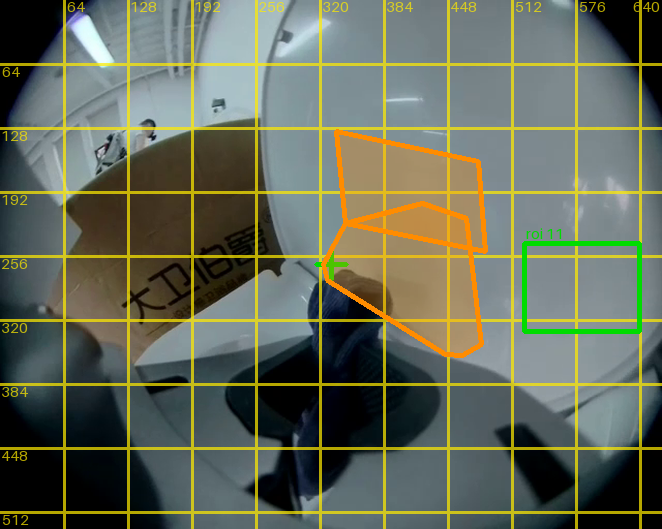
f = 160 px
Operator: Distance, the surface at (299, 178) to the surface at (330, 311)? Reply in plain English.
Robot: About 12.9 centimeters, straight-line.
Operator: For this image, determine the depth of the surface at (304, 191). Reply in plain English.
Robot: It's 15.1 centimeters away.
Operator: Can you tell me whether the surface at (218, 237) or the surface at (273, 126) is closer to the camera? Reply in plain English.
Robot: Pretty sure it's the surface at (273, 126).
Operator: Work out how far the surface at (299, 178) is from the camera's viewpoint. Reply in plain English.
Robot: Somewhere near 14.3 centimeters.
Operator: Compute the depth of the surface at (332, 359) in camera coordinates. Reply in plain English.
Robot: 8.5 centimeters, roughly.
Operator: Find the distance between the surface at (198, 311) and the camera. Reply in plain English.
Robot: It's 28.4 centimeters away.
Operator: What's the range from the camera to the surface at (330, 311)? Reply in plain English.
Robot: Looks like 8.8 centimeters.
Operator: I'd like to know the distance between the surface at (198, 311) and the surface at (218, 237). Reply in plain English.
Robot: Straight line: 18.6 centimeters.
